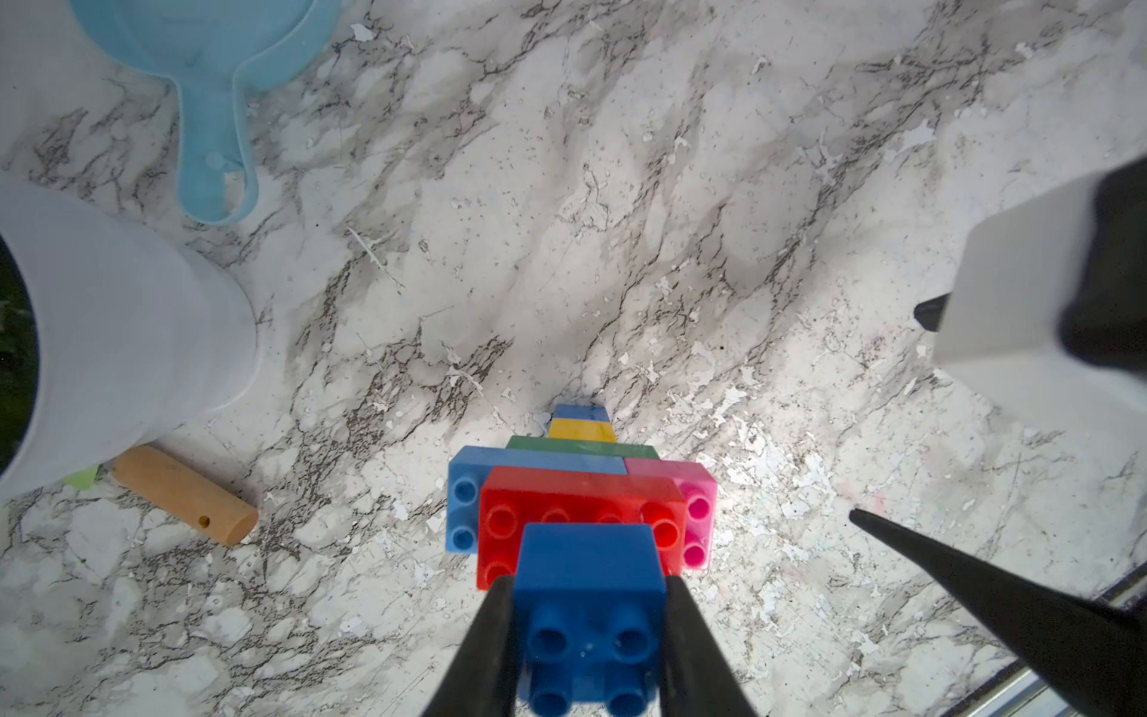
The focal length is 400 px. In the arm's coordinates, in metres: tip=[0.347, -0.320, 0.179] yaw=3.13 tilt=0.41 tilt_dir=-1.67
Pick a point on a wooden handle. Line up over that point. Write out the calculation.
Wooden handle: pixel (149, 471)
Spot straight below the gripper: (578, 593)
Gap right in the picture ≈ -0.247 m
Gap up in the picture ≈ -0.014 m, ignoring height (the point only appears above the landing spot because of the viewpoint)
Picture right, in the arm's axes = (cos(yaw), sin(yaw)) = (cos(3.13), sin(3.13)) = (-1.000, 0.012)
Picture up, in the arm's axes = (-sin(yaw), cos(yaw)) = (-0.012, -1.000)
Move = gap right × picture right + gap up × picture up = -0.247 × (-1.000, 0.012) + (-0.014) × (-0.012, -1.000) = (0.247, 0.011) m
Target = tip + move = (0.347, -0.320) + (0.247, 0.011) = (0.594, -0.309) m
Distance to move = √(0.247² + 0.011²) = 0.247 m
Lined up before the move (within 0.02 m)? 0.247 ≥ 0.02, so no
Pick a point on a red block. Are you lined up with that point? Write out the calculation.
Red block: pixel (523, 494)
Spot straight below the gripper: (578, 593)
Gap right in the picture ≈ -0.014 m
Gap up in the picture ≈ 0.018 m
Picture right, in the arm's axes = (cos(yaw), sin(yaw)) = (cos(3.13), sin(3.13)) = (-1.000, 0.012)
Picture up, in the arm's axes = (-sin(yaw), cos(yaw)) = (-0.012, -1.000)
Move = gap right × picture right + gap up × picture up = -0.014 × (-1.000, 0.012) + 0.018 × (-0.012, -1.000) = (0.014, -0.018) m
Target = tip + move = (0.347, -0.320) + (0.014, -0.018) = (0.361, -0.338) m
Distance to move = √(0.014² + (-0.018)²) = 0.023 m
Lined up (within 0.02 m)? 0.023 ≥ 0.02, so no
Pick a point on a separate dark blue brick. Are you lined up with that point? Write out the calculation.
Separate dark blue brick: pixel (591, 581)
Spot straight below the gripper: (578, 593)
Gap right in the picture ≈ 0.002 m
Gap up in the picture ≈ 0.014 m
Picture right, in the arm's axes = (cos(yaw), sin(yaw)) = (cos(3.13), sin(3.13)) = (-1.000, 0.012)
Picture up, in the arm's axes = (-sin(yaw), cos(yaw)) = (-0.012, -1.000)
Move = gap right × picture right + gap up × picture up = 0.002 × (-1.000, 0.012) + 0.014 × (-0.012, -1.000) = (-0.002, -0.014) m
Target = tip + move = (0.347, -0.320) + (-0.002, -0.014) = (0.345, -0.334) m
Distance to move = √((-0.002)² + (-0.014)²) = 0.014 m
Lined up (within 0.02 m)? 0.014 < 0.02, so yes
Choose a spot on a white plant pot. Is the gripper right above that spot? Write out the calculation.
White plant pot: pixel (145, 322)
Spot straight below the gripper: (578, 593)
Gap right in the picture ≈ -0.181 m
Gap up in the picture ≈ 0.065 m
Picture right, in the arm's axes = (cos(yaw), sin(yaw)) = (cos(3.13), sin(3.13)) = (-1.000, 0.012)
Picture up, in the arm's axes = (-sin(yaw), cos(yaw)) = (-0.012, -1.000)
Move = gap right × picture right + gap up × picture up = -0.181 × (-1.000, 0.012) + 0.065 × (-0.012, -1.000) = (0.180, -0.067) m
Target = tip + move = (0.347, -0.320) + (0.180, -0.067) = (0.527, -0.387) m
Distance to move = √(0.180² + (-0.067)²) = 0.192 m
Lined up (within 0.02 m)? 0.192 ≥ 0.02, so no
